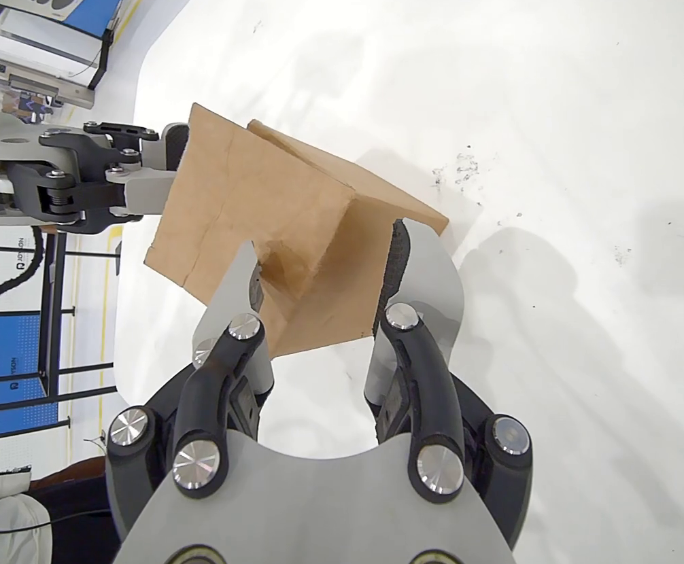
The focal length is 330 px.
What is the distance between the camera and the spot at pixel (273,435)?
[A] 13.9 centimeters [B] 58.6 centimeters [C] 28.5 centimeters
[C] 28.5 centimeters
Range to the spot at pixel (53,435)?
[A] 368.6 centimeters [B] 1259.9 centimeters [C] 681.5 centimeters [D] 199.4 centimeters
[A] 368.6 centimeters
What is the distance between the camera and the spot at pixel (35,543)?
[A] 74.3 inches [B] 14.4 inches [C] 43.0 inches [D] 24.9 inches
[D] 24.9 inches
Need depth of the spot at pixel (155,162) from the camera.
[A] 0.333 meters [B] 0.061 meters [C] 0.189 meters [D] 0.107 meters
[C] 0.189 meters
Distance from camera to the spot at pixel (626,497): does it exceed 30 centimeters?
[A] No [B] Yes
[A] No
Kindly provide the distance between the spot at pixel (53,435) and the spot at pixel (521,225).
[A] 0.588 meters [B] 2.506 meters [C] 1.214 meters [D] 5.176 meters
[D] 5.176 meters
